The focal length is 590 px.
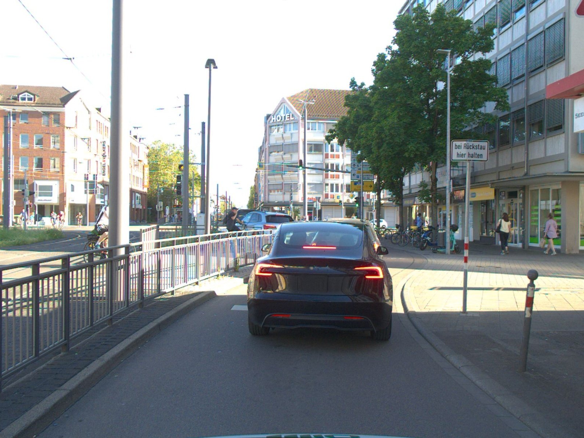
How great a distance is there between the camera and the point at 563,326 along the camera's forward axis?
8280mm

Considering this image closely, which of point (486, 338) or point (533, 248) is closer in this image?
point (486, 338)

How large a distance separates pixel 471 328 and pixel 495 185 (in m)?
22.9

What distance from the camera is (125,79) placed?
9595 mm

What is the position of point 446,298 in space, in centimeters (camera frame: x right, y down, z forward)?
(288, 142, 1106)

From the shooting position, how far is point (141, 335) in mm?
6908

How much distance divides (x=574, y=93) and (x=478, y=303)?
146 inches

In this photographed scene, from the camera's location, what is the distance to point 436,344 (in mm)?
7357

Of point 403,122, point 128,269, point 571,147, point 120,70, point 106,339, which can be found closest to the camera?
point 106,339

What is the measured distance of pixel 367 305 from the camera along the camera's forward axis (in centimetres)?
689

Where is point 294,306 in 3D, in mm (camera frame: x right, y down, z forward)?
(30, 964, 6870)

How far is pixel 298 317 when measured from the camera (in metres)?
6.86

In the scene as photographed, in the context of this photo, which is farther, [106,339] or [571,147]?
[571,147]

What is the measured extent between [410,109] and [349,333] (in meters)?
25.1

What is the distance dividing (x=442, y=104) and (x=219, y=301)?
20.2 metres

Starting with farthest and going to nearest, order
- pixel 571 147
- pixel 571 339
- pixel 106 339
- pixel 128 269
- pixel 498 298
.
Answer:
1. pixel 571 147
2. pixel 498 298
3. pixel 128 269
4. pixel 571 339
5. pixel 106 339

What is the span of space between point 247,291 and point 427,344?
5.11 meters

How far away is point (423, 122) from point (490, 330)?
2137cm

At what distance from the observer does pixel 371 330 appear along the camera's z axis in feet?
25.4

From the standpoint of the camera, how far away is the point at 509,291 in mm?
12301

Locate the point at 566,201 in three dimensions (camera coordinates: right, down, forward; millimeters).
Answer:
(11923, -739, 25779)

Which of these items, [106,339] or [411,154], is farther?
[411,154]

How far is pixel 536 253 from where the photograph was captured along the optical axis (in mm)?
25014
